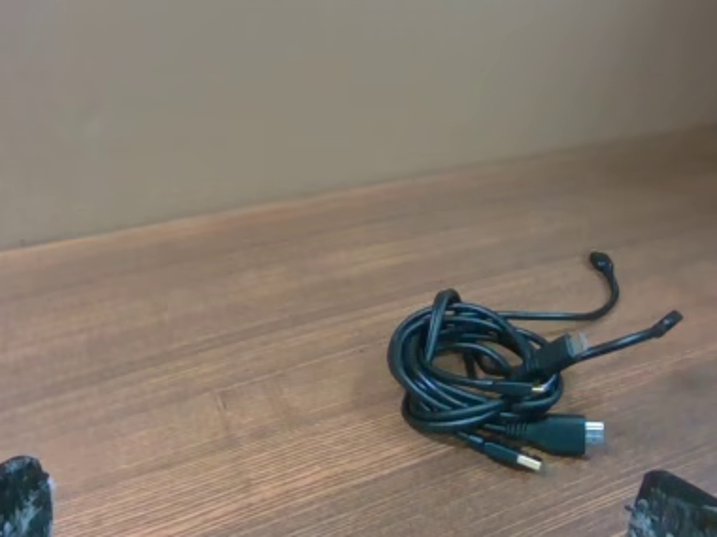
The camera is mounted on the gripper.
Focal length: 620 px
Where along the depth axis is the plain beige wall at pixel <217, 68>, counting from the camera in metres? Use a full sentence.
In camera coordinates, the plain beige wall at pixel <217, 68> has a depth of 0.575 meters.
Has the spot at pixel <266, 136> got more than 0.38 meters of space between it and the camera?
Yes
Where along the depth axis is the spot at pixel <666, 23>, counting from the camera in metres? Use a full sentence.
The camera is separated from the spot at pixel <666, 23> by 0.764 meters.
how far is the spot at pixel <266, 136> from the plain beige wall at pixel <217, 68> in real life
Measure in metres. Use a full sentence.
The distance of the plain beige wall at pixel <217, 68> from the spot at pixel <266, 136> is about 0.082 meters.
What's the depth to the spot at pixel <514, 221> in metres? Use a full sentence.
Looking through the camera, the spot at pixel <514, 221> is about 0.604 meters away.
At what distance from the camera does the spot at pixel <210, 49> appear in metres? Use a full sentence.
Relative to the camera, the spot at pixel <210, 49> sits at a depth of 0.564 meters.
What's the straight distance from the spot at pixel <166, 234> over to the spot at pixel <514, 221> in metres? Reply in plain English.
Straight-line distance, the spot at pixel <166, 234> to the spot at pixel <514, 221>: 0.338 meters.
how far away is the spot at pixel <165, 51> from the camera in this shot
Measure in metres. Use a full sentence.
The spot at pixel <165, 51> sits 0.550 meters from the camera.
